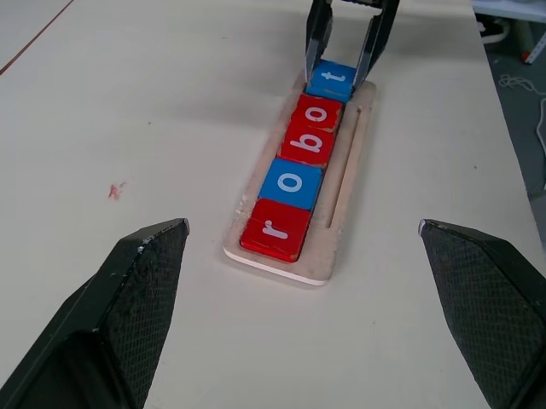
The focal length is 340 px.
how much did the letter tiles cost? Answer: Can't tell the price of the tiles from a photo.
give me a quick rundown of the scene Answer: A wooden tray on a pale tabletop holds a row of red and blue letter tiles that spell "robot". A second gripper is at the tile at the far end, and the black jaws of the camera's own gripper show at the left and right edges. There's a white cable off to the right, past the table edge.
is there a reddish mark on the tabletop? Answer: Yes, off to the left.
Quick one: depth of the surface at <374, 59>? Reply in plain English. Answer: That's 232 millimeters.
I'm wondering how far the wooden tray at <345, 192> is from the surface at <452, 21>. Reply in plain English. Answer: My estimate is 244 millimeters.
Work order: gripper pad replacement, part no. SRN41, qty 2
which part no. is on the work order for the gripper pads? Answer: The work order lists part no. SRN41.
